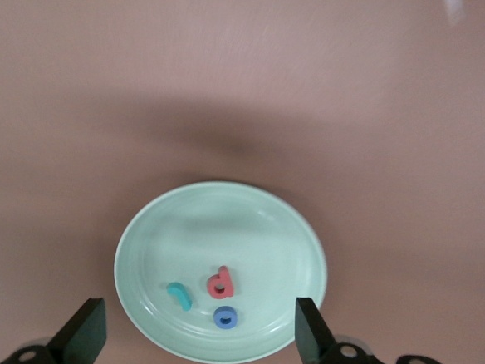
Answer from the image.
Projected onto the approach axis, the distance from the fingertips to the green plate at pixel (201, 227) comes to 14.5 centimetres.
